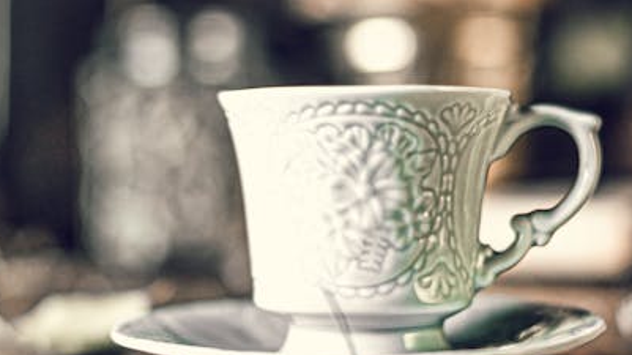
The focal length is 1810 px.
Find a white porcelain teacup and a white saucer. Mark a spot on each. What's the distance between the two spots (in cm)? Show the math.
White porcelain teacup: at (385, 202), depth ≈ 51.1 cm
White saucer: at (267, 332), depth ≈ 57.4 cm
Offset across the image ≈ 5.2 cm
Depth offset = 57.4 - 51.1 = 6.3 cm
Distance = sqrt(offset across the image^2 + depth offset^2) = sqrt(5.2^2 + 6.3^2) = 8.2 cm
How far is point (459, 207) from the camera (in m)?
0.528
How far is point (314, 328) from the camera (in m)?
0.522
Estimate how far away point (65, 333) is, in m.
0.621
